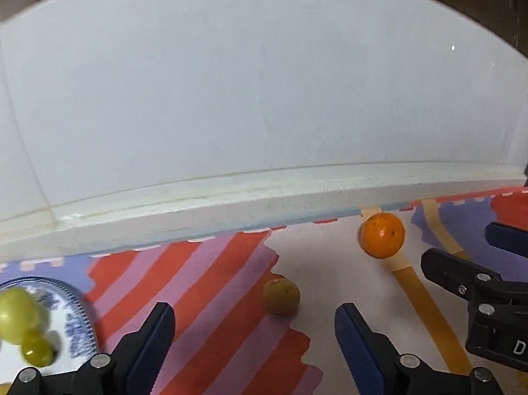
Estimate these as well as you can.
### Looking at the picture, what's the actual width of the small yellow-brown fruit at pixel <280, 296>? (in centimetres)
around 3 cm

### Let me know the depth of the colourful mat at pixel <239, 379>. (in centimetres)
around 16 cm

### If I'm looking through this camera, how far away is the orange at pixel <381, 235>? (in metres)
around 0.22 m

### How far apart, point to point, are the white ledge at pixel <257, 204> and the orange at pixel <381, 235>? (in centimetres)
around 11 cm

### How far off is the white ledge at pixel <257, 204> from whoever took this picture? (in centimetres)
around 25 cm

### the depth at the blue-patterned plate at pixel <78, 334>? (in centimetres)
around 17 cm

